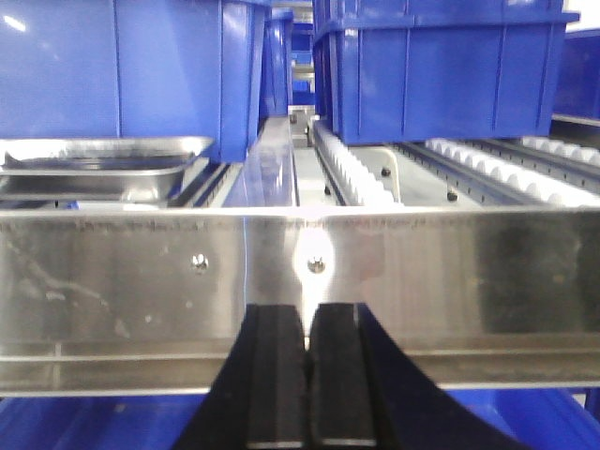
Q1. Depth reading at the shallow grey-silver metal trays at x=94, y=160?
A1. ~0.464 m.

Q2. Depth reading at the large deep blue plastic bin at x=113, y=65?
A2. ~0.442 m.

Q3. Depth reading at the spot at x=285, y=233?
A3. ~0.226 m.

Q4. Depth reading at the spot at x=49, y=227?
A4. ~0.223 m.

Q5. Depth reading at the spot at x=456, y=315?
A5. ~0.234 m.

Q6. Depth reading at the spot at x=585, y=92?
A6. ~0.792 m.

